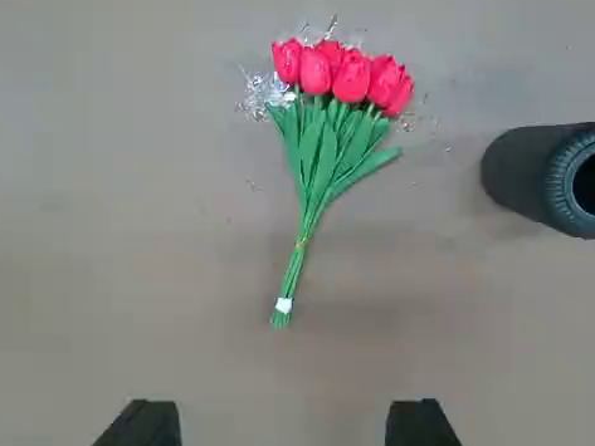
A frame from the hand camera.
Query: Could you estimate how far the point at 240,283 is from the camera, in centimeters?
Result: The point at 240,283 sits about 62.1 centimeters away.
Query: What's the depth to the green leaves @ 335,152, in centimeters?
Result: Looks like 55.7 centimeters.
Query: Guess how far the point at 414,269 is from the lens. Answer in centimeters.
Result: About 59.9 centimeters.
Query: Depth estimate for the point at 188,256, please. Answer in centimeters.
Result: Roughly 62.1 centimeters from the viewpoint.
